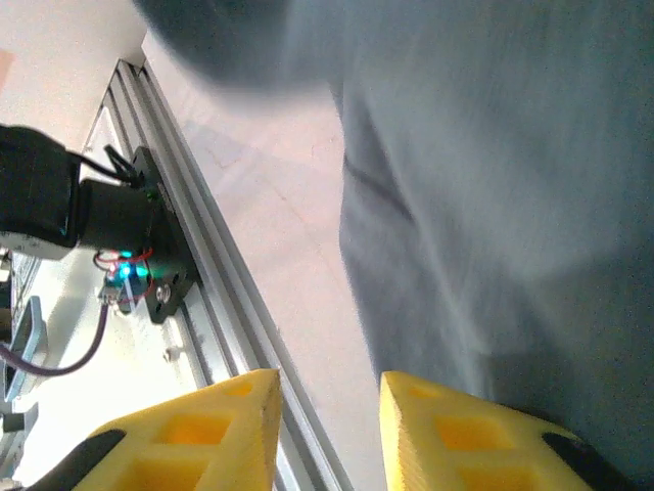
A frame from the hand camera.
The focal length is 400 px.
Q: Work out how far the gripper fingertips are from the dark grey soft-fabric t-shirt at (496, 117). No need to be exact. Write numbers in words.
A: Thirteen centimetres
